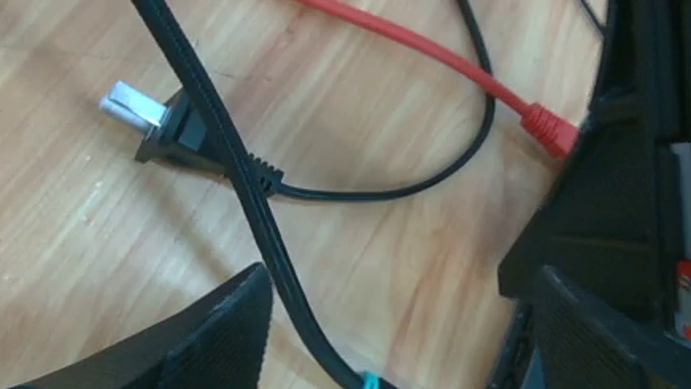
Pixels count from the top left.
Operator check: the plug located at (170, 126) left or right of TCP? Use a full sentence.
To reach the plug located at (170, 126), the hand has to go left.
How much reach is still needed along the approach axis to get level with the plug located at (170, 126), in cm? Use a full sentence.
Ignoring sideways offset, the plug located at (170, 126) is ahead of the fingertips along the approach axis by 4.7 centimetres.
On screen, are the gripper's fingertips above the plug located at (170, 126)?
No.
